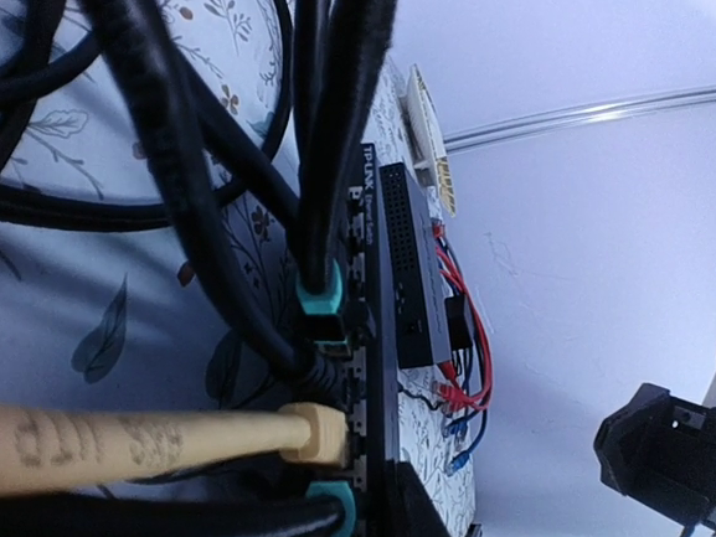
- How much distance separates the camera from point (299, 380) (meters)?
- Roughly 0.084 meters.
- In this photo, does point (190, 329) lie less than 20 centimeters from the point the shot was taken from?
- Yes.
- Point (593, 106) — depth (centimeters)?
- The depth is 73.6 centimeters.
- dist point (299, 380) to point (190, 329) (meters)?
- 0.044 meters or so.
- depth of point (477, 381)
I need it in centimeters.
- It's roughly 54.9 centimeters from the lens.
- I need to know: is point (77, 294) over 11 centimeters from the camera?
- No.
